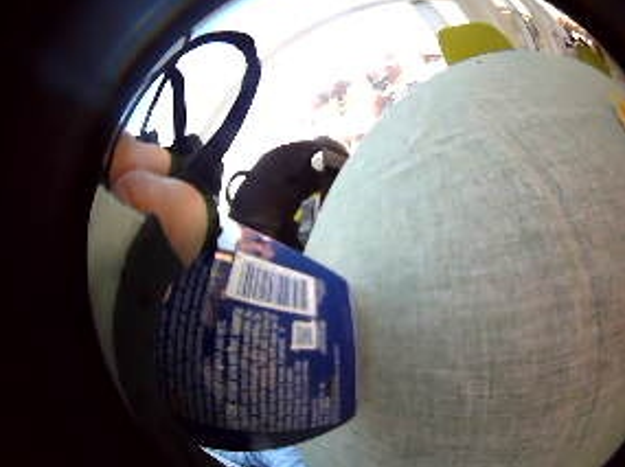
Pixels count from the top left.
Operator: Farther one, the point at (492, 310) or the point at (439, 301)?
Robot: the point at (439, 301)
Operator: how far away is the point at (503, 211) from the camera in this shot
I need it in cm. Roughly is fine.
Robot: roughly 5 cm
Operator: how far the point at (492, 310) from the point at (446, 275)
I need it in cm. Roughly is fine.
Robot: roughly 3 cm
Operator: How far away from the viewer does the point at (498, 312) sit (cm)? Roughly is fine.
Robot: roughly 4 cm
